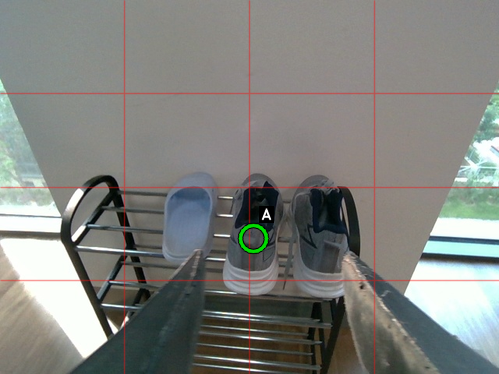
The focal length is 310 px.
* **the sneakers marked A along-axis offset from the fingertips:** 24.4 centimeters
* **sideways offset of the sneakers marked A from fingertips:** left 0.4 centimeters
